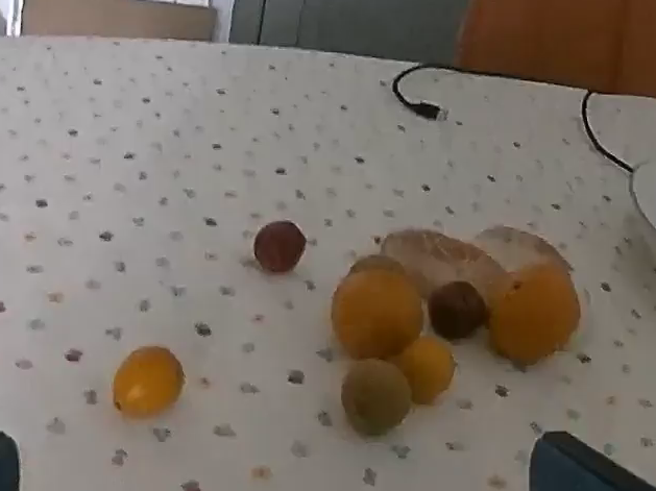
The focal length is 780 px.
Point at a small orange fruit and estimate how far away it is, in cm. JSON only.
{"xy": [150, 378], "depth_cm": 26.9}
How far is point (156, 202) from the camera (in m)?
0.398
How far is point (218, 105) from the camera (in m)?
0.514
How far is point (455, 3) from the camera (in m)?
1.771
